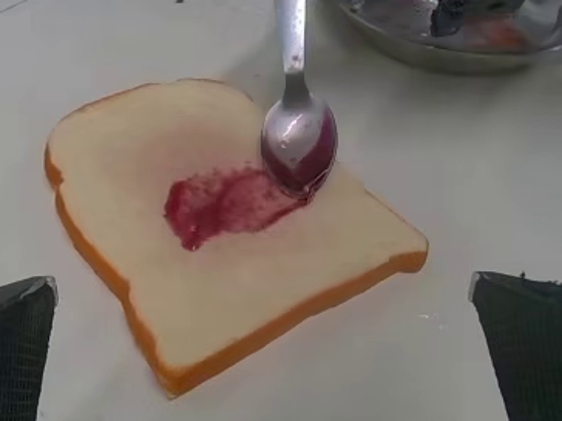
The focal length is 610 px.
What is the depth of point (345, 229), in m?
0.22
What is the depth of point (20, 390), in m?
0.08
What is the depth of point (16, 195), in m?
0.24
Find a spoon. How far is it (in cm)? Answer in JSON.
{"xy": [300, 125], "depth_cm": 22.2}
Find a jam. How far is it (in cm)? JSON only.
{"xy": [207, 205], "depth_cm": 22.5}
